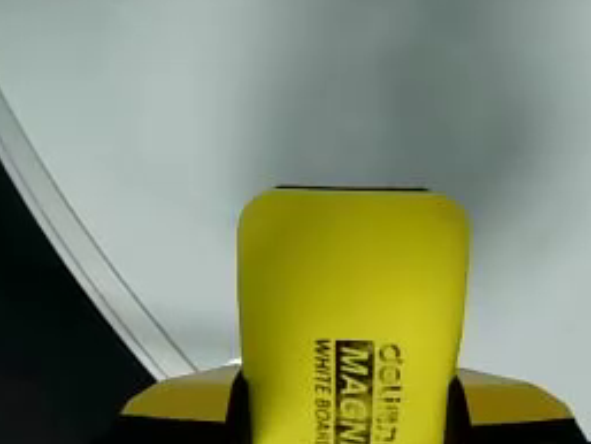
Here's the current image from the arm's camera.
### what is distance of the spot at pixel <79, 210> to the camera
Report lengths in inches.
Roughly 7.1 inches.

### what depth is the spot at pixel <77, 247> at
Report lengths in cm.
About 18.2 centimeters.

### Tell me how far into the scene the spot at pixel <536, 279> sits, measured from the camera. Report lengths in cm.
The camera is 16.3 centimeters from the spot at pixel <536, 279>.

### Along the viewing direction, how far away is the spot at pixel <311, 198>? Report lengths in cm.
Close to 9.1 centimeters.

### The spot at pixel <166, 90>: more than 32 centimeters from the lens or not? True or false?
false

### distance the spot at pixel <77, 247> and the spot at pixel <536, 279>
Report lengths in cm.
They're about 17.8 centimeters apart.

